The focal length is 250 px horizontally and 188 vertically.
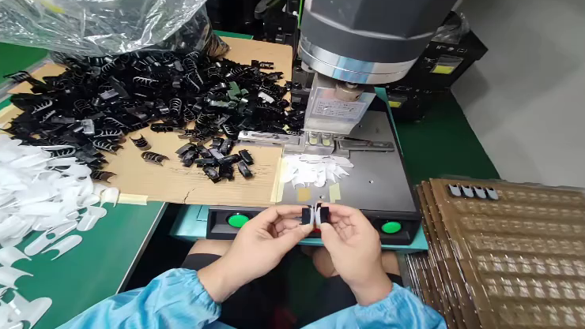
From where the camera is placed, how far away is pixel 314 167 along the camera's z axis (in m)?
0.51

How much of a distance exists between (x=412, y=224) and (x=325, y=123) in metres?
0.34

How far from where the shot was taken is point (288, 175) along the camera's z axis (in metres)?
0.49

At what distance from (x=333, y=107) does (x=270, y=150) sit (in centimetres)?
20.3

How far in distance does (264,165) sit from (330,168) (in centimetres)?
13.2

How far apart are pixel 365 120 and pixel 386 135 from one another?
0.08 meters

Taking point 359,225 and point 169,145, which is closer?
point 359,225

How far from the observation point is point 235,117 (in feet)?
1.71

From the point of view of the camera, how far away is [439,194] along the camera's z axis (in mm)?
625

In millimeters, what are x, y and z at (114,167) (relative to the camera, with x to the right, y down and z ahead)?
(-316, 6, 473)

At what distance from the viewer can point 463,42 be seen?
1.36 meters

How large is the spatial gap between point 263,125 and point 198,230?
0.30 m

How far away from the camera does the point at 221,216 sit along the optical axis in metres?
0.48

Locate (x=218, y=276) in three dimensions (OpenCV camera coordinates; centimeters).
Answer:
(-8.6, 17.6, 31.1)

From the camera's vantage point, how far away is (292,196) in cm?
46.4

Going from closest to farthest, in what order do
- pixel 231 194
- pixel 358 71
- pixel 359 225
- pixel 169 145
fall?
pixel 358 71 → pixel 359 225 → pixel 231 194 → pixel 169 145

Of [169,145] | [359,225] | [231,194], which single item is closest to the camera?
[359,225]

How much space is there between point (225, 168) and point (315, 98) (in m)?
0.24

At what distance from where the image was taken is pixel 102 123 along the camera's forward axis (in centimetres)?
49.1

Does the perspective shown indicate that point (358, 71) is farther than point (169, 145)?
No

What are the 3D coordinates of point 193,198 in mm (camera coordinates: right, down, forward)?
(-168, 76, 447)

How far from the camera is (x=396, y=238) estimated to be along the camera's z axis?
52.7cm

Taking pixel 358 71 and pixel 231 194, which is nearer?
pixel 358 71
